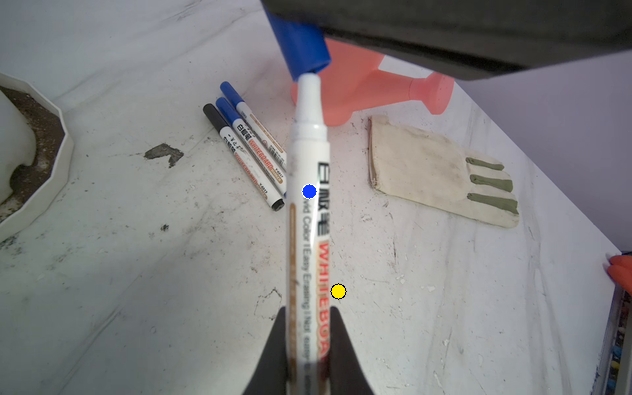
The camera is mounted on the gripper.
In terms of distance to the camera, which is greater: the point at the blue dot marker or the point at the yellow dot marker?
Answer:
point at the yellow dot marker
